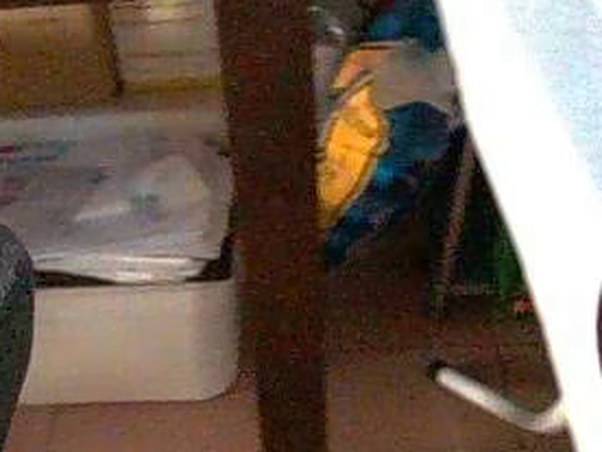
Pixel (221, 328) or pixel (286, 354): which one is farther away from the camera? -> pixel (221, 328)
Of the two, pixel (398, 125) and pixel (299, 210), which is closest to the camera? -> pixel (299, 210)
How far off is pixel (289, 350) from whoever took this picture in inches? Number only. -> 28.8
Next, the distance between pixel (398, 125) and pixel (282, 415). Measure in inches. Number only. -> 11.4
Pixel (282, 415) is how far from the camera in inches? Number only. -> 30.8
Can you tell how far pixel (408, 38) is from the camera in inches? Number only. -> 35.0
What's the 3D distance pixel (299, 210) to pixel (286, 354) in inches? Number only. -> 6.0
